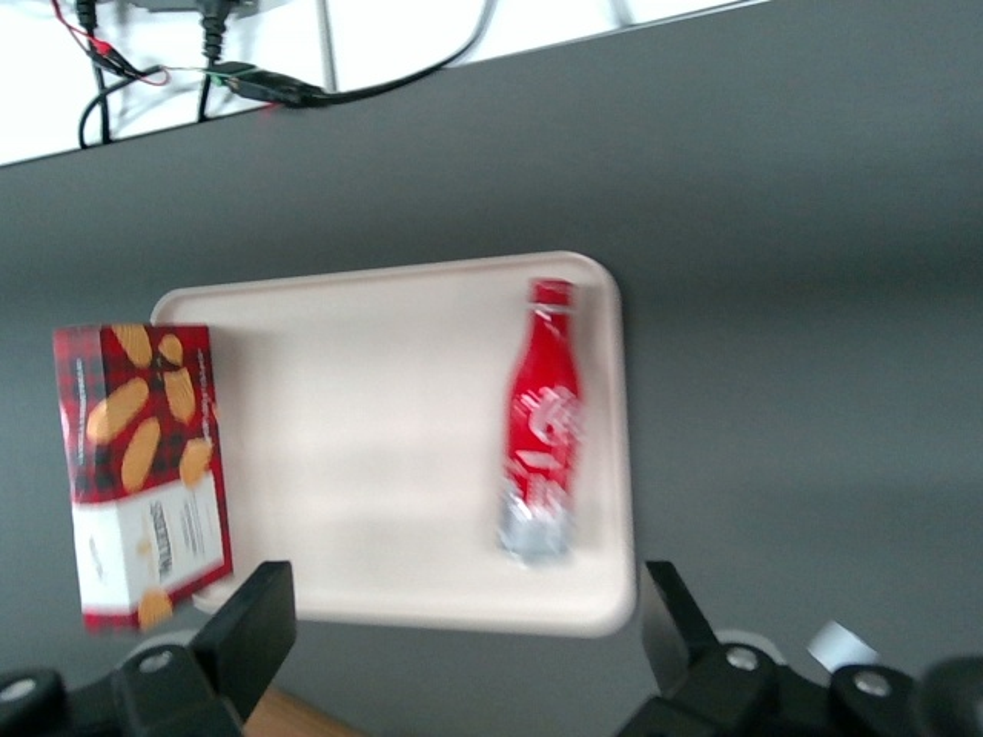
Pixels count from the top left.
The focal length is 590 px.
Does the bottle stretch wider than 90 millimetres?
No
Determine the length of the bottle. No need to be exact. Write numbers in words.
One hundred ninety millimetres
Need to know the nearer one: the tray or the bottle.
The bottle
